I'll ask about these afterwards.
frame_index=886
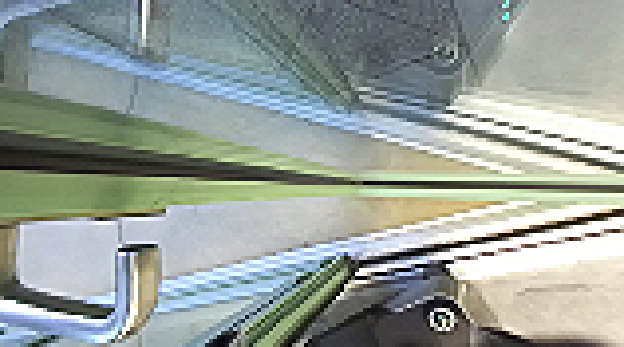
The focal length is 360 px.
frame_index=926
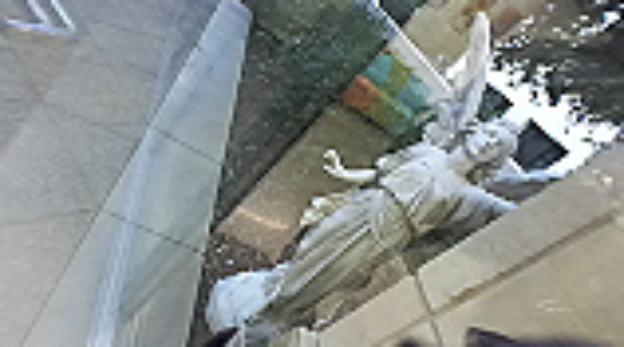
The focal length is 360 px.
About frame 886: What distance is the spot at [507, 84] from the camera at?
99.0cm.

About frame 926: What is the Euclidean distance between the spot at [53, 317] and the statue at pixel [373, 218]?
105.6cm.

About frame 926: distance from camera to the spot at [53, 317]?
112.4cm.

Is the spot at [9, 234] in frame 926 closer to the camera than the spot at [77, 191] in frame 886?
No.

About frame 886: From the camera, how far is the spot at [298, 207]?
124.4cm.

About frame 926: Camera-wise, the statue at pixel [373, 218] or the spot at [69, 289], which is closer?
The statue at pixel [373, 218].

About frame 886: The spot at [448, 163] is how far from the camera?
106.2cm.

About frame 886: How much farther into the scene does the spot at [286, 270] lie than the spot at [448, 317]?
42.3cm.

